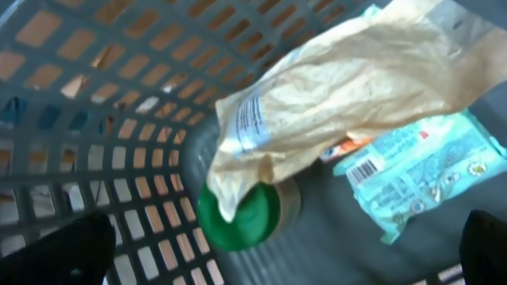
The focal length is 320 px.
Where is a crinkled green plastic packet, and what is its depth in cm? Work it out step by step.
Position in the image: (436, 156)
Opposite edges: (360, 205), (484, 128)
Span in the image = √((484 - 360)² + (205 - 128)²) = 146 px
Actual span ≈ 11.3 cm
Distance from the camera = focal length × actual span / span in the image = 320 × 11.3 / 146 = 24.8 cm
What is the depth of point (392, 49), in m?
0.225
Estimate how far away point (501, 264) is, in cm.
7.7
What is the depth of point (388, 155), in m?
0.268
